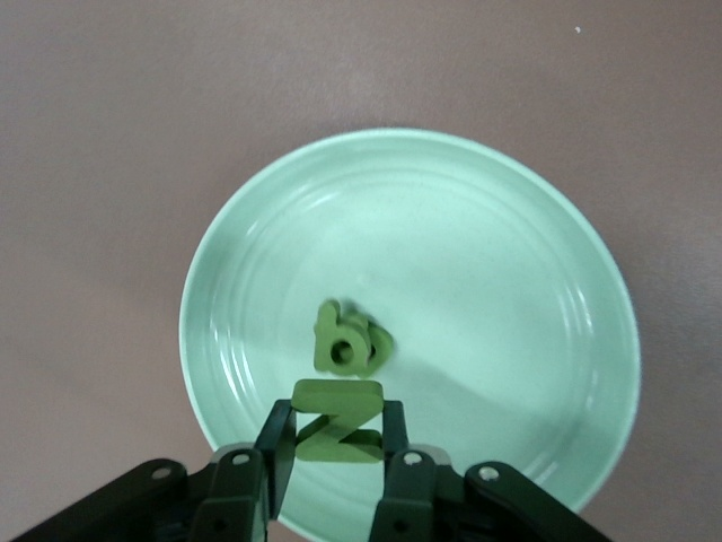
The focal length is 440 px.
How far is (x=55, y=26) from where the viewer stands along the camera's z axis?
220 millimetres

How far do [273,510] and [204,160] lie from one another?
16.4 centimetres

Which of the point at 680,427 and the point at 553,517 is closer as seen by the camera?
the point at 553,517

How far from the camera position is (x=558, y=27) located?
175 mm

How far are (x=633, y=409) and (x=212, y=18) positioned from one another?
248 millimetres

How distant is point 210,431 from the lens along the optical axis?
0.706 ft

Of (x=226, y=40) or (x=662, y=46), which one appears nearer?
(x=662, y=46)

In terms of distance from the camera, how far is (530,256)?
0.615 feet

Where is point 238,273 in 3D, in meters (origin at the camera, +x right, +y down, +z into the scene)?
(-0.062, -0.001, 0.215)

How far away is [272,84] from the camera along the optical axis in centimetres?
20.3

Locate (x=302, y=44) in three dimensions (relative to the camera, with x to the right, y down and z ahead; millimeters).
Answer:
(-28, -105, 197)

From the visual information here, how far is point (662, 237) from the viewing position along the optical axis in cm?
18.1

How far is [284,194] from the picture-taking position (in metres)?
0.198

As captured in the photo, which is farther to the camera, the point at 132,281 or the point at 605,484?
the point at 132,281

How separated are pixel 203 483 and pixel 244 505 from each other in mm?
29

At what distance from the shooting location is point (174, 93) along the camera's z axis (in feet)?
0.702

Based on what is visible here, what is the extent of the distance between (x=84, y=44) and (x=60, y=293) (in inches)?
5.32
